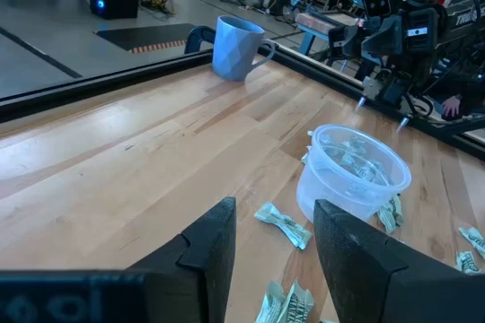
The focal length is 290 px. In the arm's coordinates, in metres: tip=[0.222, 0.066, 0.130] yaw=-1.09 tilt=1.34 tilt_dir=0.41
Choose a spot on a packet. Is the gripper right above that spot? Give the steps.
Packet: pixel (284, 224)
Where the gripper would land: below the image
Gap right in the image: about 0.064 m
Gap up in the image: about 0.137 m
Image right, in the arm's axes = (cos(yaw), sin(yaw)) = (cos(-1.09), sin(-1.09)) = (0.462, -0.887)
Image up, in the arm's axes = (-sin(yaw), cos(yaw)) = (0.887, 0.462)
Move = gap right * image right + gap up * image up = 0.064 * (0.462, -0.887) + 0.137 * (0.887, 0.462) = (0.151, 0.007) m
Goal = tip + move = (0.222, 0.066) + (0.151, 0.007) = (0.373, 0.073) m
Length of the move = sqrt(0.151^2 + 0.007^2) = 0.151 m
Lined up (within 0.02 m)? 0.151 >= 0.02, so no
